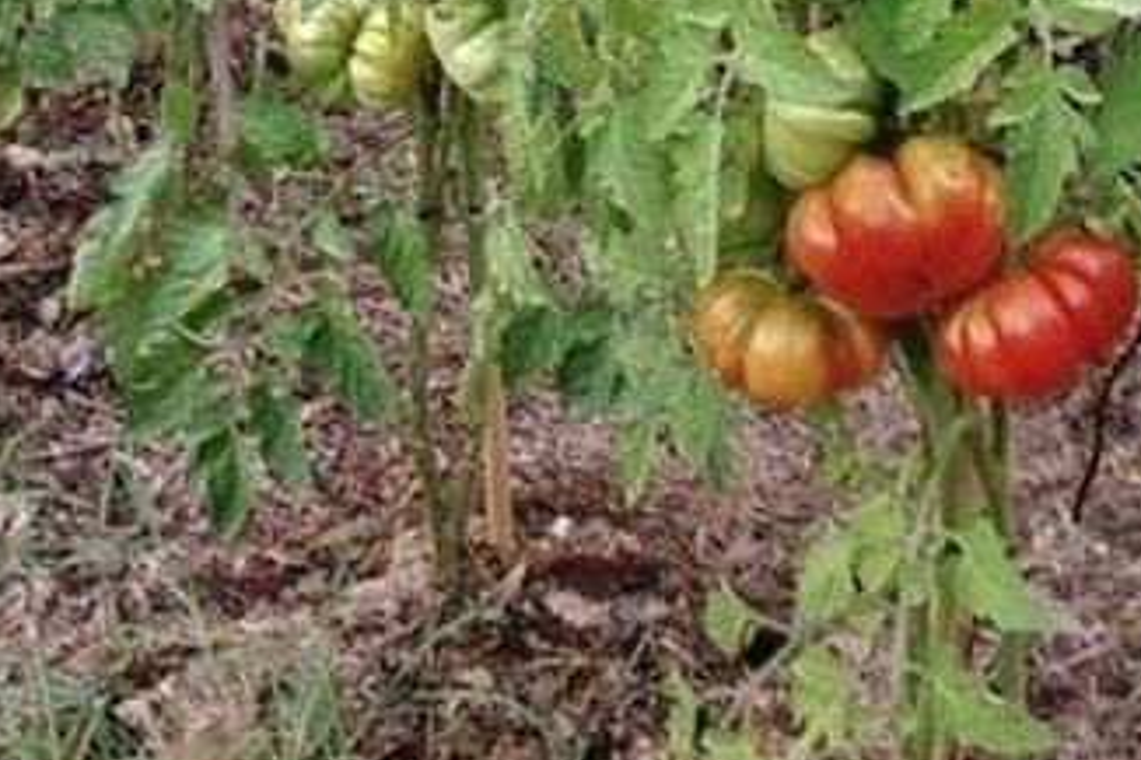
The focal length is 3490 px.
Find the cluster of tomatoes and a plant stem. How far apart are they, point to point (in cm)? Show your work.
Cluster of tomatoes: at (908, 274), depth ≈ 146.3 cm
Plant stem: at (421, 358), depth ≈ 201.9 cm
Gap across the image ≈ 25.8 cm
Depth gap = 201.9 − 146.3 = 55.6 cm
Straight-line distance = √(gap across the image² + depth gap²) = √(25.8² + 55.6²) = 61.3 cm
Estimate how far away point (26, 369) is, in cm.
250.2
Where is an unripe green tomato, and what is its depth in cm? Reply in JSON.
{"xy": [820, 124], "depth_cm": 146.5}
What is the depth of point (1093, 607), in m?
2.11
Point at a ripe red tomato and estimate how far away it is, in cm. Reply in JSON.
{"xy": [901, 229], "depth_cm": 145.1}
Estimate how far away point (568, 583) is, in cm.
213.0
